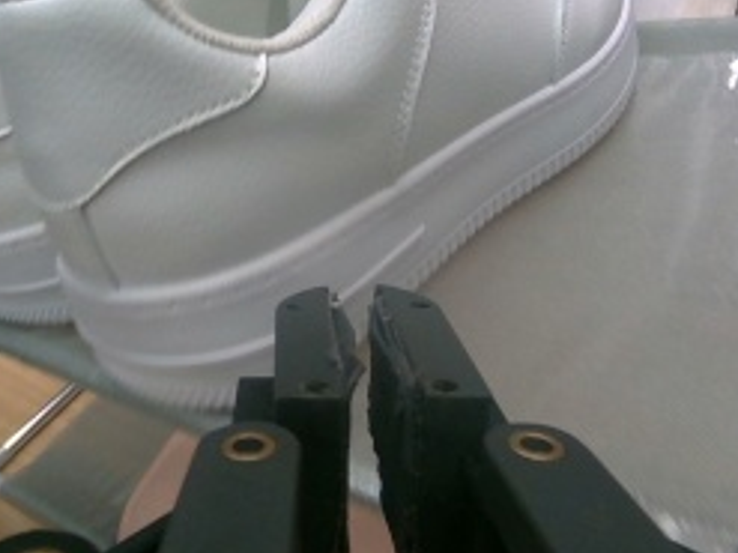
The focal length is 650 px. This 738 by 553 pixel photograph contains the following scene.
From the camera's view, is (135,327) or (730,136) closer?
(135,327)

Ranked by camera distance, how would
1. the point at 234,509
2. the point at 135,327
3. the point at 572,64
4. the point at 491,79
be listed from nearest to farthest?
the point at 234,509 → the point at 135,327 → the point at 491,79 → the point at 572,64

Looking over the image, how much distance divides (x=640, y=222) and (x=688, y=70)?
104mm

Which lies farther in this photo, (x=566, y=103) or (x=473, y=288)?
(x=566, y=103)

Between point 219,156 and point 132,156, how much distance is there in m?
0.018

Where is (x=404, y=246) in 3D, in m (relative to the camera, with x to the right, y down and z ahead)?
(0.009, -0.008, 0.175)

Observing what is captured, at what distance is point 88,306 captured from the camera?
0.153 m

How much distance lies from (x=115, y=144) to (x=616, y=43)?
17.7 centimetres

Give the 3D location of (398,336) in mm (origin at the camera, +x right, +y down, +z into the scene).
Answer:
(4, 9, 93)

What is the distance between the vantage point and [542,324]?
0.178m

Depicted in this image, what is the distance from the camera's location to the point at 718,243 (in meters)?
0.192

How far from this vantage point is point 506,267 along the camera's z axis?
0.199m

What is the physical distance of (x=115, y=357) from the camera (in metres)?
0.162

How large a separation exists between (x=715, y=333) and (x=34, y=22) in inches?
6.58

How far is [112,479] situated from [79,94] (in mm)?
325

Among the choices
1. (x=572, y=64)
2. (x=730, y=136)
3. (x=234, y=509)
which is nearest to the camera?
(x=234, y=509)

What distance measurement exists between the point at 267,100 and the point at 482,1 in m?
0.071

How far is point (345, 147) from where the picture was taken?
150 millimetres

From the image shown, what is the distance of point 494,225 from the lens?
21.7cm

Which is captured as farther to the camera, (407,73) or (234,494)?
(407,73)

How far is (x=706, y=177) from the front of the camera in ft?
0.713

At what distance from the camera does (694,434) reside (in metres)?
0.143

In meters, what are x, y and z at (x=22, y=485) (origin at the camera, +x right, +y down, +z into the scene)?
(-0.225, 0.136, 0.394)
